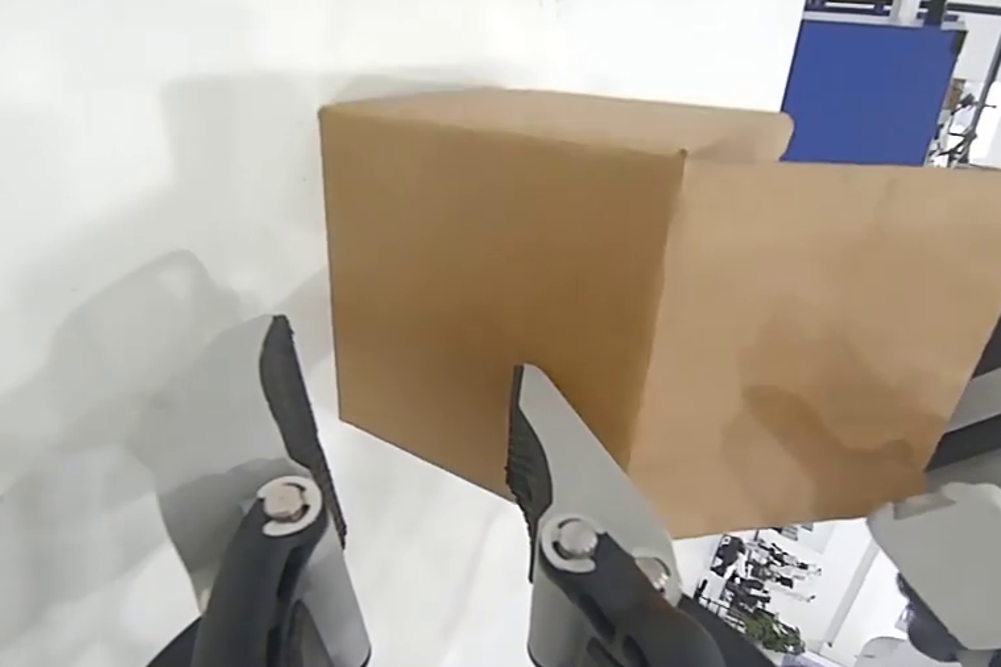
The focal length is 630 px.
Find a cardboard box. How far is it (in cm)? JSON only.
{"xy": [770, 336], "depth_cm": 11.8}
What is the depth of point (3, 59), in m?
0.082
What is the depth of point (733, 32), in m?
0.354
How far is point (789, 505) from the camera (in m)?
0.139
